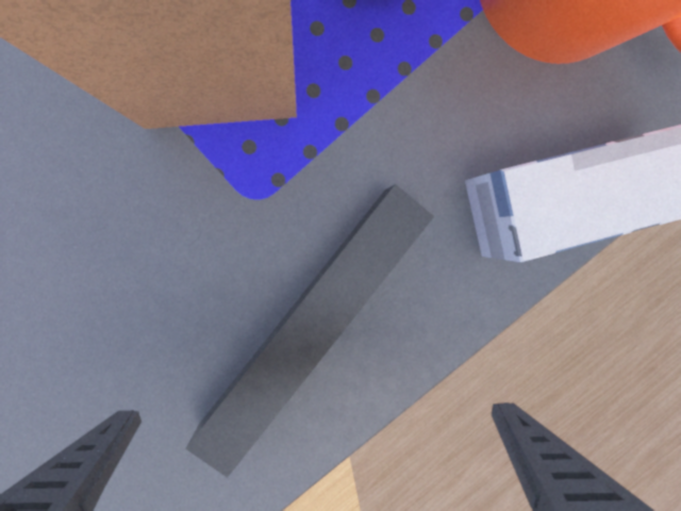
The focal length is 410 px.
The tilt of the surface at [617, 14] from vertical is 5°.
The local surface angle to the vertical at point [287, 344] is 90°.
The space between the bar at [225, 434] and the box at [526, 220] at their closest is 2 centimetres.
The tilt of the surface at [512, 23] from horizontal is 85°.
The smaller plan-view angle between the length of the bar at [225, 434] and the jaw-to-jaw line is 50°.
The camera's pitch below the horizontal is 84°.
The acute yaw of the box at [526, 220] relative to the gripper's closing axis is 13°.
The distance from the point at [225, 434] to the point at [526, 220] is 13 centimetres.
